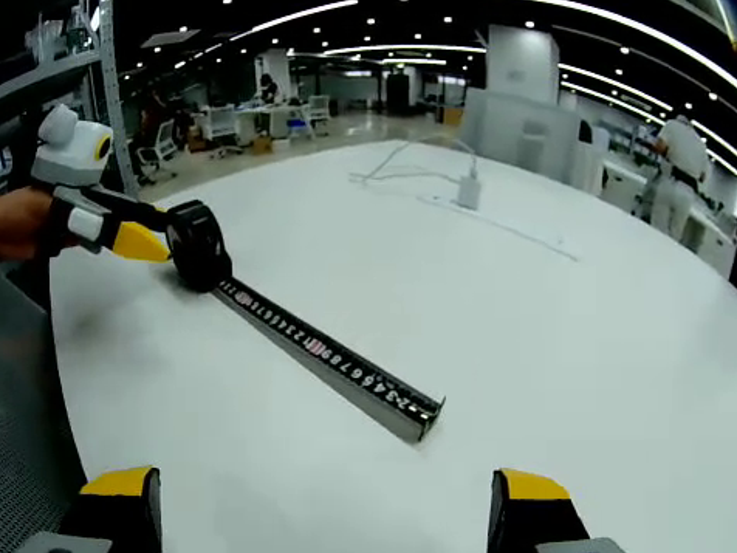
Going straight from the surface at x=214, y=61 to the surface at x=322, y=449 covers 638 centimetres.
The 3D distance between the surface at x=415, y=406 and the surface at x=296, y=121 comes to 487 centimetres.
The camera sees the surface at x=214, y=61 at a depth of 444 centimetres.
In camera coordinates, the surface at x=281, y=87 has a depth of 494 centimetres.
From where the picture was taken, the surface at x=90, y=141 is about 20 centimetres away.
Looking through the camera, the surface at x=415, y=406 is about 19 centimetres away.
